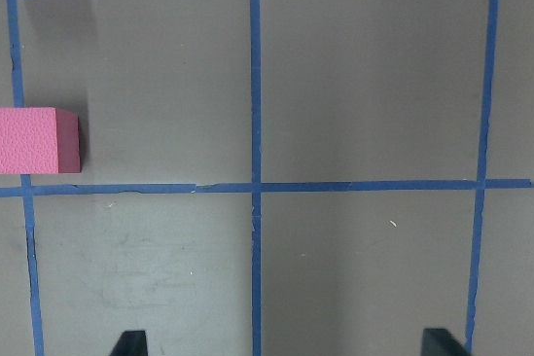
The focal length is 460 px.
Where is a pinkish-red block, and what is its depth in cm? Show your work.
Location: (34, 140)
Edge pixels: (33, 108), (34, 173)
Size in pixels = √((34 - 33)² + (173 - 108)²) = 65 px
True size ≈ 5.8 cm
Distance from the camera = focal length × true size / size in pixels = 460 × 5.8 / 65 = 41.0 cm
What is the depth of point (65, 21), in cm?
45.1
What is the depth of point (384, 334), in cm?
51.0
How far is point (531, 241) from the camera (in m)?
0.497
